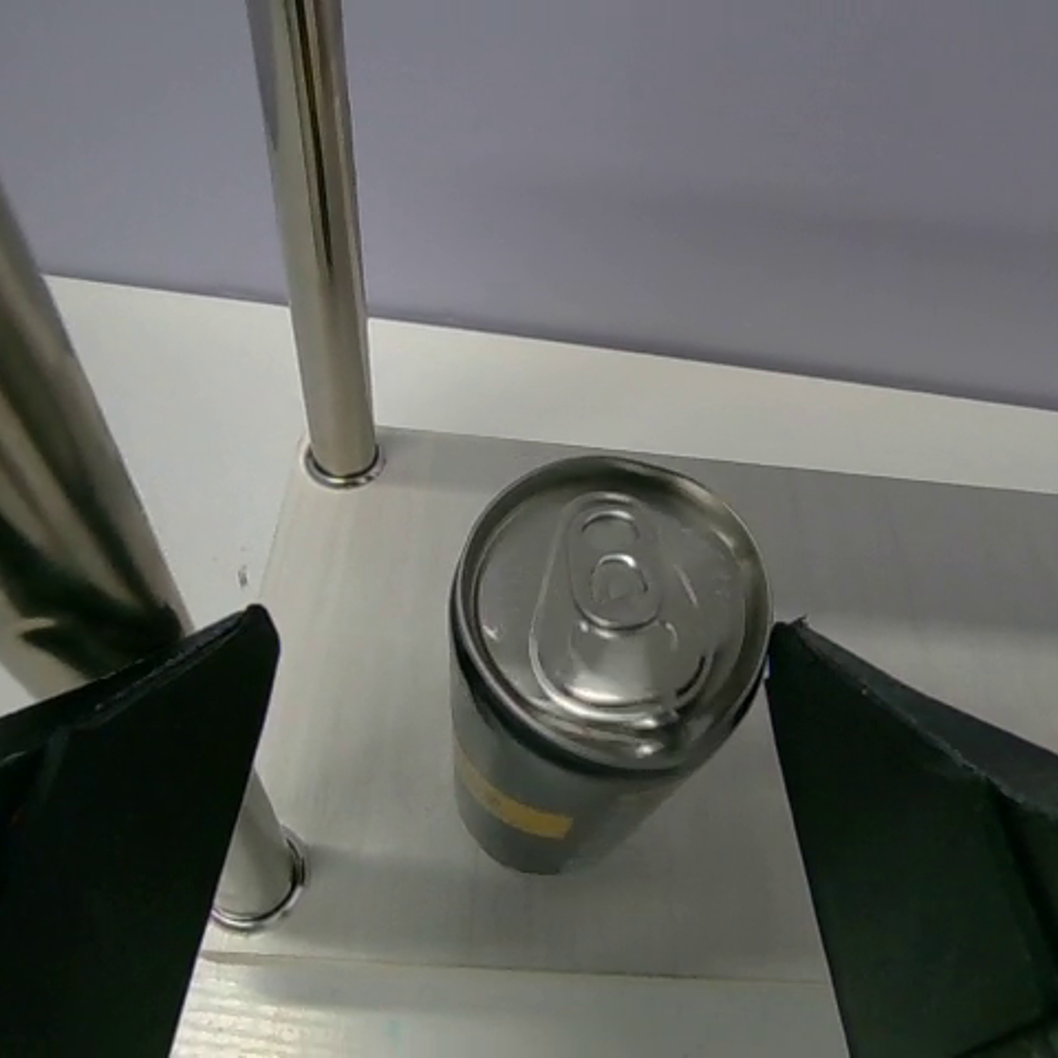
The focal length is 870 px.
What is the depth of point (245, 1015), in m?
0.283
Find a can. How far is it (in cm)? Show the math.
Position in the image: (611, 594)
Opposite edges: (452, 664), (763, 664)
Span in pixels = 763 − 452 = 311 px
Real span ≈ 5.1 cm
Distance from the camera = focal length × real span / span in pixels = 870 × 5.1 / 311 = 14.3 cm
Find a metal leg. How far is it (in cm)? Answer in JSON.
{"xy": [298, 42], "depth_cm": 20.4}
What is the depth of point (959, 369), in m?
0.490
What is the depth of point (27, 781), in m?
0.081
